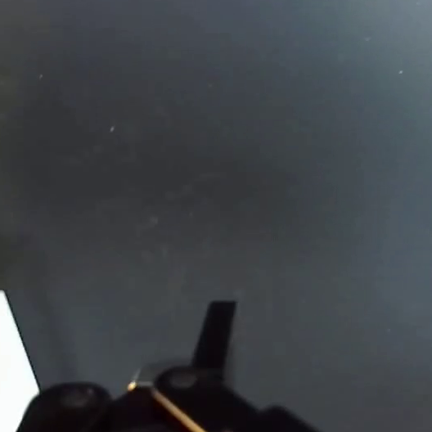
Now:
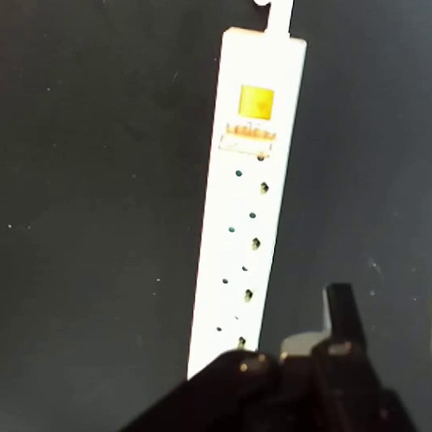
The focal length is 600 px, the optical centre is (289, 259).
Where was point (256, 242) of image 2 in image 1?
out of view
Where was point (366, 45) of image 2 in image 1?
[51, 279]
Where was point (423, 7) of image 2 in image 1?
[80, 241]
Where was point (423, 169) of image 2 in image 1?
[144, 350]
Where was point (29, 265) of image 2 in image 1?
out of view
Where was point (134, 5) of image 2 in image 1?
out of view
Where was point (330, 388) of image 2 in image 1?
on the gripper
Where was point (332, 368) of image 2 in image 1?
on the gripper
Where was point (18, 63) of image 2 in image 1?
out of view
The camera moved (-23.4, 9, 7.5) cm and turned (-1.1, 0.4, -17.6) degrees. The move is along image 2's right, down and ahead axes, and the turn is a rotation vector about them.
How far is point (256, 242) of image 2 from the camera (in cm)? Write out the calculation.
Same point in image 1: out of view, so can't triangulate
Depth by eye ≈ 43.5 cm
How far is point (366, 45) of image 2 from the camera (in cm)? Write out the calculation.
Same point in image 1: (51, 279)
Lens distortion: small
Corrected for the turn = (51, 279) rotated by (1.1, -0.4, 17.6) degrees = (53, 194)
Parallax in x = 53 − 366 = -313 px
Pixels from centre = 53 − 289 = -236 px
Depth = (focal length × move right − pixels from centre × move ahead) / parallax = (600 × (-23.4) − (-236) × 7.5) / (-313) = (-14040 − (-1770)) / (-313) = -12270 / (-313) = 39.2 cm
